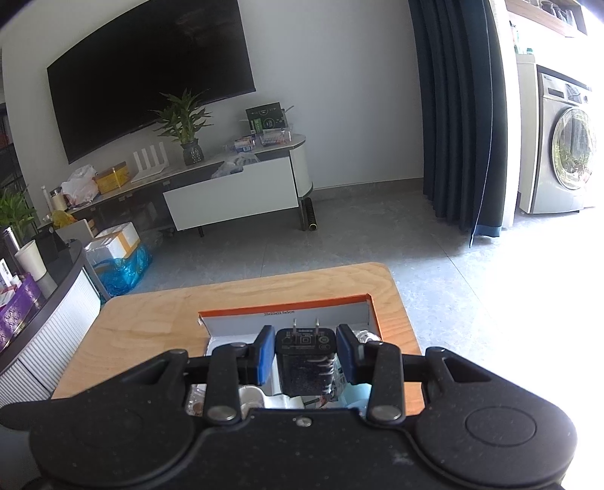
**Please report the distance between the lens and the spot at pixel [294, 63]. Give it in centimeters. Just the number.**
116.6

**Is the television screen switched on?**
No, the television screen is dark.

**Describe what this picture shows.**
A black gripper with blue-tipped fingers holds a black plug adapter above an open box on a wooden table, in a room with a wall-mounted television, a low cabinet, a dark curtain and a washing machine.

**Calculate the distance from the spot at pixel [278, 173] to the black plug adapter at [305, 362]. Give it in centimeters. Just the number.**
105.4

**the depth at the spot at pixel [201, 60] in centimeters? Just the number.**
106.7

**Report the depth value at the black plug adapter at [305, 362]. Give it in centimeters. Just the number.**
12.7

